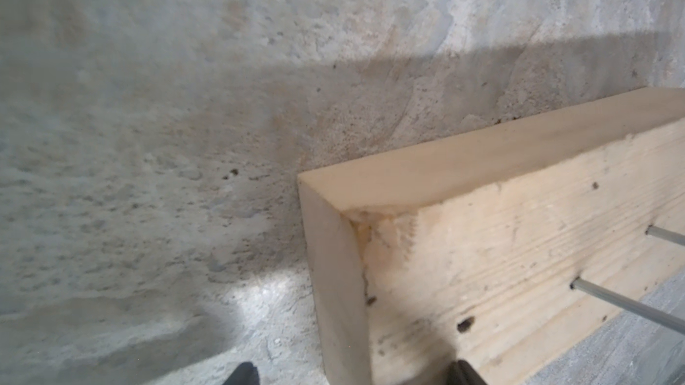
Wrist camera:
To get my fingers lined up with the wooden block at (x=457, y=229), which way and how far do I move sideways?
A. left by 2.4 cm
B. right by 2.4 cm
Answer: B.
